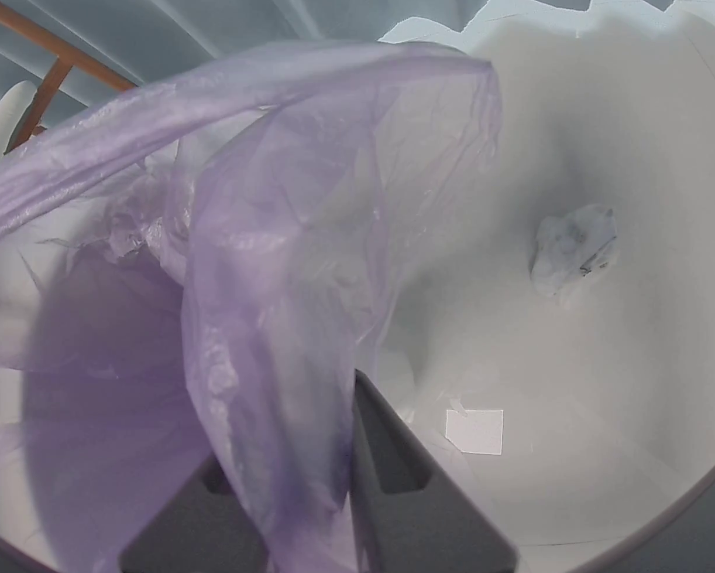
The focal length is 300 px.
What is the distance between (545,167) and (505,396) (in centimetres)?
29.0

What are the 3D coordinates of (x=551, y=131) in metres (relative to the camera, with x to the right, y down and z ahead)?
(0.278, -0.201, 0.352)

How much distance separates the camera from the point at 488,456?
1.100 feet

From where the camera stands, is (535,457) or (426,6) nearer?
(535,457)

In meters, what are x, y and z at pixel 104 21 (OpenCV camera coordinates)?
(-0.460, -0.463, 0.297)

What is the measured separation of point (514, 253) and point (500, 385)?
159 mm

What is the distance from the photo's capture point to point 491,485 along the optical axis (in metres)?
0.326

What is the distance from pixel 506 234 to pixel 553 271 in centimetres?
8.1

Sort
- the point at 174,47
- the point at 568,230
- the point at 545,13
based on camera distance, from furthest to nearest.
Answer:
the point at 174,47, the point at 545,13, the point at 568,230

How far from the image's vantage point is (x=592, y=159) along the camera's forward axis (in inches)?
12.89

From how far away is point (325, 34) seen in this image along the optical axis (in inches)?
15.27

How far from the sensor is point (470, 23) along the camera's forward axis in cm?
38.3

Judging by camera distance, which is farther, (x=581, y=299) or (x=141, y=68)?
(x=141, y=68)

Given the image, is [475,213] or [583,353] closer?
[583,353]

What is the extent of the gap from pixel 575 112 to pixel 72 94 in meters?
0.998

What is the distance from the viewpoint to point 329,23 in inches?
14.65

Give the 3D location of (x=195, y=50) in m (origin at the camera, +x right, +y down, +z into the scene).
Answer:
(-0.339, -0.487, 0.456)

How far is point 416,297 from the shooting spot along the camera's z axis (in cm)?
40.1

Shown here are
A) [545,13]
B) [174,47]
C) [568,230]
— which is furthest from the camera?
[174,47]

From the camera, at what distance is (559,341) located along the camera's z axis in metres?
0.327

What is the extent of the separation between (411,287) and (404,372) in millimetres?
110

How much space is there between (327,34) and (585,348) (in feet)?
1.908

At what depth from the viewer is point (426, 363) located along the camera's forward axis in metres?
0.384
